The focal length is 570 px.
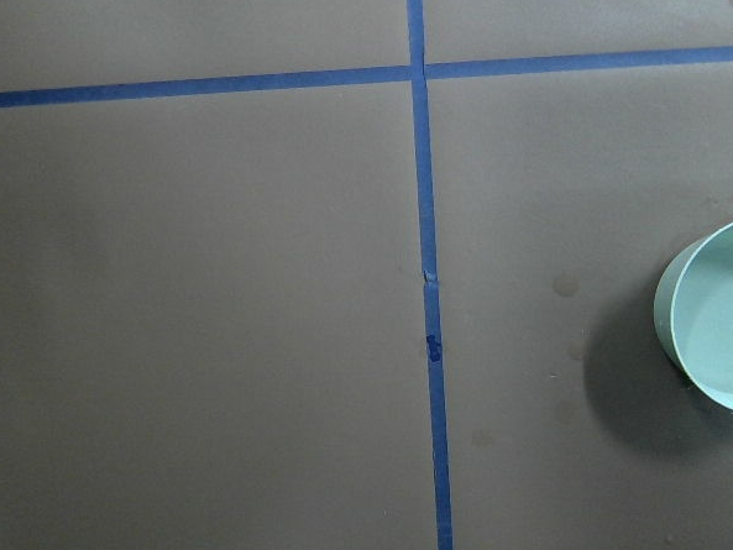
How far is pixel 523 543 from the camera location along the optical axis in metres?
0.38

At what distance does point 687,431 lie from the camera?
0.38m

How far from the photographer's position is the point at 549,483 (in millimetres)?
380

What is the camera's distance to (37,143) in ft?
1.22

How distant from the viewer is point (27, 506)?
1.244ft

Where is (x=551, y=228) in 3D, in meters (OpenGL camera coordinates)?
(0.120, 0.030, -0.374)

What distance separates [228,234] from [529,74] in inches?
8.65

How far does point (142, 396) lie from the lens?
1.237ft

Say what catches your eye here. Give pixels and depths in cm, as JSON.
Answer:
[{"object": "squat pale-green bowl", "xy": [721, 321], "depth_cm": 37.0}]

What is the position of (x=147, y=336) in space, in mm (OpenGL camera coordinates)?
(-143, -41, -376)

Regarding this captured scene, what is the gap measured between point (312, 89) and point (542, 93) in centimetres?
14.8

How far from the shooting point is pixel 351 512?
1.246ft

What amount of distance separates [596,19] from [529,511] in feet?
1.06

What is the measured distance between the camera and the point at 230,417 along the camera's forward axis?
0.38m

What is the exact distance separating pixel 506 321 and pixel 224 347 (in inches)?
7.30
